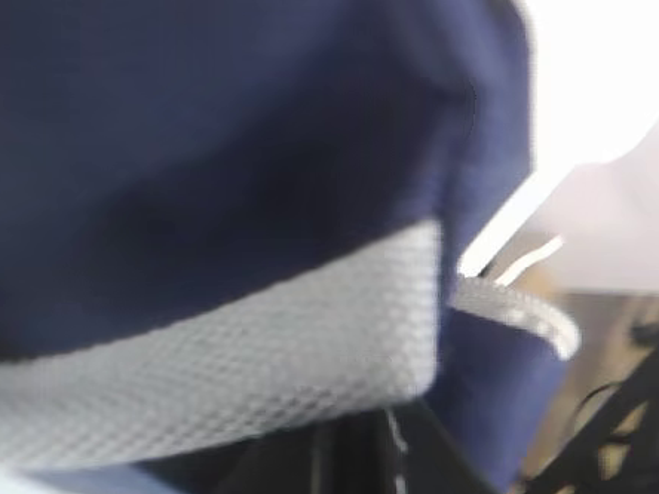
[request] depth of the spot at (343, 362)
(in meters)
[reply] About 0.093 meters.
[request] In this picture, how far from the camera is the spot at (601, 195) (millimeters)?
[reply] About 1275 millimeters.
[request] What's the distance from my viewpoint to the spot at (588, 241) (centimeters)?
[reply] About 139.7 centimeters.
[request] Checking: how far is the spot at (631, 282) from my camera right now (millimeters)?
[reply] About 1428 millimeters.
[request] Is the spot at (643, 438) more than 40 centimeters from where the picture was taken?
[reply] Yes.
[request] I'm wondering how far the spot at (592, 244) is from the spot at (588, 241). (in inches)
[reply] About 0.4 inches.
